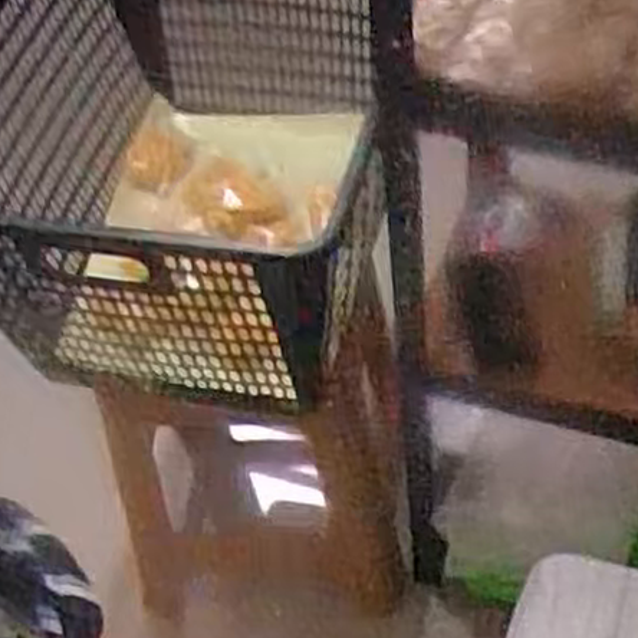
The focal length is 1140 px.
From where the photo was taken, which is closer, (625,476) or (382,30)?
(382,30)

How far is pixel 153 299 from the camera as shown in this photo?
3.335 feet

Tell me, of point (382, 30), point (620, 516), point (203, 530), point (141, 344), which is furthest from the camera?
point (203, 530)

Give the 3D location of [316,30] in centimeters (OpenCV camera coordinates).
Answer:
(-0.1, -34.6, 140.1)

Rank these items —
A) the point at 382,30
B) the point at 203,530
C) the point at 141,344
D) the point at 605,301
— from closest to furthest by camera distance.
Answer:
1. the point at 382,30
2. the point at 141,344
3. the point at 605,301
4. the point at 203,530

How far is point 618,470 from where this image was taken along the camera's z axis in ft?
4.325

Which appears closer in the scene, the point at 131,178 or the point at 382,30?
the point at 382,30

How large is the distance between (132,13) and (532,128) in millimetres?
683

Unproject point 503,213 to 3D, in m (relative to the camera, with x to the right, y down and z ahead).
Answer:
(0.207, -0.117, 1.266)

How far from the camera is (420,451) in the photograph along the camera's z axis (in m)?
1.421

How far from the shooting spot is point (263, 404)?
116.3 centimetres

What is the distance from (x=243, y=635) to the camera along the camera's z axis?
5.341 ft

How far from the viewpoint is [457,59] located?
92.3 centimetres

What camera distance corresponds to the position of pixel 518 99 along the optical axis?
92.7cm

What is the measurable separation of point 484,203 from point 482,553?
469 millimetres

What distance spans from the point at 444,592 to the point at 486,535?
125 millimetres

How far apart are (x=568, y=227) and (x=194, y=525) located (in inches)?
26.92

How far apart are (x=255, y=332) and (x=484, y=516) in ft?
1.779

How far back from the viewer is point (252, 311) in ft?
3.240

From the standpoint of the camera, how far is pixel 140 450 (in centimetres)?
153.7

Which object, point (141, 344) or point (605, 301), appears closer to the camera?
point (141, 344)

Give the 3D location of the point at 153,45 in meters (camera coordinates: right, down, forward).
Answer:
(-0.205, -0.340, 1.469)

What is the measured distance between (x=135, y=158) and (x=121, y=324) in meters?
0.369
